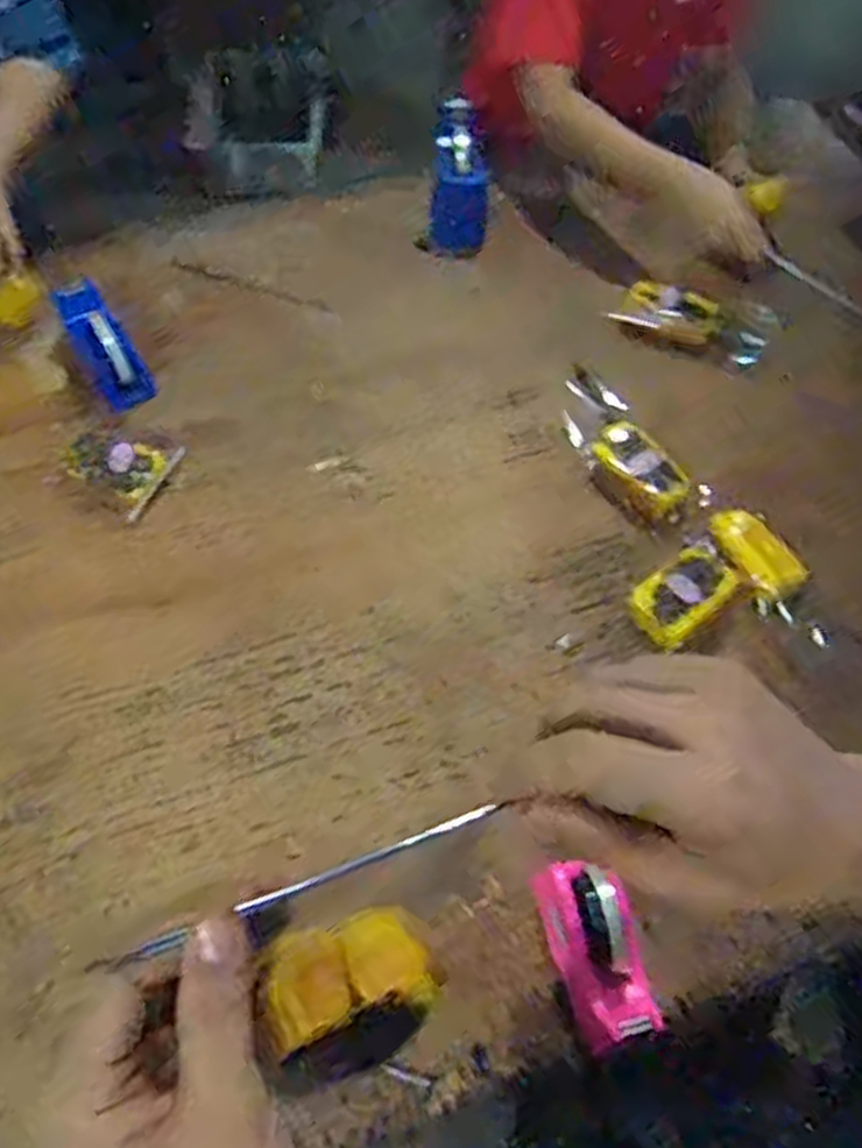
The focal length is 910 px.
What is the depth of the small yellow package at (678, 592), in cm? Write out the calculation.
Edge pixels: (640, 631), (723, 562)
Actual size ≈ 12.0 cm
Size in the image = √((723 − 640)² + (631 − 562)²) = 108 px
Depth = focal length × actual size ÷ size in the image = 910 × 12.0 ÷ 108 = 101.1 cm
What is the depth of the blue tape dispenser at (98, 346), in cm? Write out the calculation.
Edge pixels: (64, 286), (138, 406)
Actual size ≈ 17.6 cm
Size in the image = √((138 − 64)² + (406 − 286)²) = 141 px
Depth = focal length × actual size ÷ size in the image = 910 × 17.6 ÷ 141 = 113.6 cm
